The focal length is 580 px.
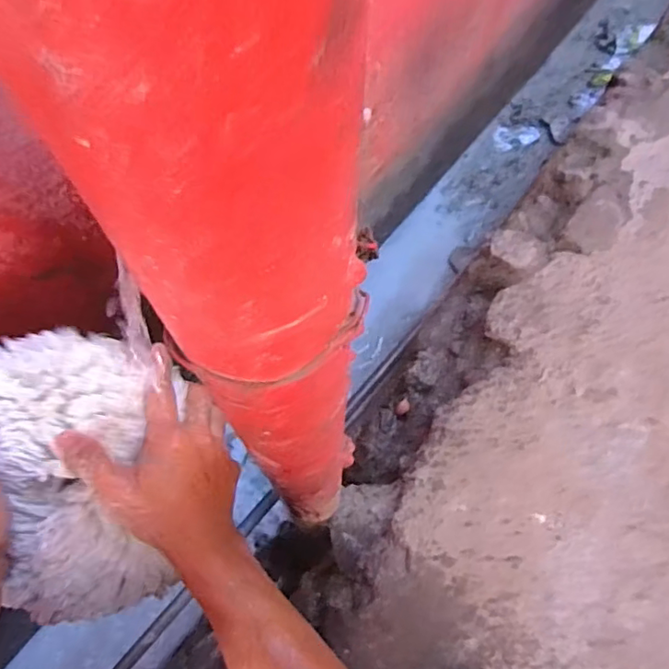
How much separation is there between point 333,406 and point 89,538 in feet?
0.857

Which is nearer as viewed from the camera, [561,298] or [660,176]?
[561,298]

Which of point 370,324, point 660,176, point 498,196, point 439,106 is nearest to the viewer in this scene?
point 660,176

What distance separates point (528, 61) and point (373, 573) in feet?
4.212

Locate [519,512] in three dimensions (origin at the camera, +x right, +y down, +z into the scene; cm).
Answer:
(22.6, 21.8, 70.7)

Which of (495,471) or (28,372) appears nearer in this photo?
(28,372)

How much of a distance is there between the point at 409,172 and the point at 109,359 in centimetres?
93.1

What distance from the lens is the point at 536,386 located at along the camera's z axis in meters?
0.772

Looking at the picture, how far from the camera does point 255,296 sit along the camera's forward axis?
0.154m

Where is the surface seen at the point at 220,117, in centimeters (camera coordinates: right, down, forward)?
(-1.9, -3.5, 9.7)

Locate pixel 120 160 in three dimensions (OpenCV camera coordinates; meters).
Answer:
(-0.038, -0.031, 0.105)

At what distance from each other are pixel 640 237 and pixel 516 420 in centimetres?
35.5

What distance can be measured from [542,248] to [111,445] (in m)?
0.678

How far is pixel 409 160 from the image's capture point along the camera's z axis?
1191mm

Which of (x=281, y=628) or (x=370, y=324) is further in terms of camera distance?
(x=370, y=324)

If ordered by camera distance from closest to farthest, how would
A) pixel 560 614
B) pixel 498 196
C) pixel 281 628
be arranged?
1. pixel 281 628
2. pixel 560 614
3. pixel 498 196

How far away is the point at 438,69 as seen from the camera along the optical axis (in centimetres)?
105.2

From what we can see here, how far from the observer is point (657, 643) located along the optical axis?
2.118 ft

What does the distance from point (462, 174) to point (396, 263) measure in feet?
0.974

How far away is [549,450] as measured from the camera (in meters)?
0.741

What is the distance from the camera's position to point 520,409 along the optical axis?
76.1cm

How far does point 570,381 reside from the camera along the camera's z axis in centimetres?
77.3

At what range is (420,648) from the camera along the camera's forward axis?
652mm
